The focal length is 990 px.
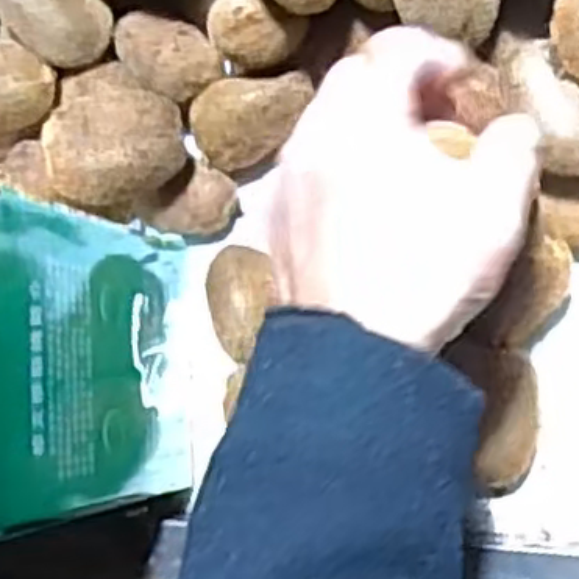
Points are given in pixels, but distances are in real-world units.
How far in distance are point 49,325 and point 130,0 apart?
8.02 inches

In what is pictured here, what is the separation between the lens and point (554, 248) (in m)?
0.44

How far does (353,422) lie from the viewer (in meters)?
0.30

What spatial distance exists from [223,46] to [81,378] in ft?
0.56

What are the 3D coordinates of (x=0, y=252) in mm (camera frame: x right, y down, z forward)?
(-99, -13, 362)

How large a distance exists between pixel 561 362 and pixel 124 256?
22.9 cm

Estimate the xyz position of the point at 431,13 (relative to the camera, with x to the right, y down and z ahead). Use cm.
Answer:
(6.1, -11.9, 42.1)

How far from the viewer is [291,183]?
0.35 metres

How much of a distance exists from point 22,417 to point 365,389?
136 millimetres

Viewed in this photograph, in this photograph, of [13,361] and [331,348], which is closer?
[331,348]

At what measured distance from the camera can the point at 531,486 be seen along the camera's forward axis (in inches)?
18.84

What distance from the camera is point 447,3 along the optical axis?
419 millimetres

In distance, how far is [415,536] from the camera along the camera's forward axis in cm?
31.0

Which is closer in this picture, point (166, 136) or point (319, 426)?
point (319, 426)

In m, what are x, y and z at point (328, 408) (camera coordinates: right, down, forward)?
(0.012, 0.036, 0.305)

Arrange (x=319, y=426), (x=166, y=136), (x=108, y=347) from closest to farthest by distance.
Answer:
(x=319, y=426), (x=108, y=347), (x=166, y=136)

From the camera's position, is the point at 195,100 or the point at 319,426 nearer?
the point at 319,426

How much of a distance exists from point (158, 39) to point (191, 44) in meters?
0.02

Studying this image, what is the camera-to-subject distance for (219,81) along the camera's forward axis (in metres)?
0.50

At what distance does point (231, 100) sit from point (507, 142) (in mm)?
173

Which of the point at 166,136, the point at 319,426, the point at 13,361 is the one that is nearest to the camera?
the point at 319,426

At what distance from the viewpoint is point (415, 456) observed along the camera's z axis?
310 mm

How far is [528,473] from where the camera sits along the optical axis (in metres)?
0.47
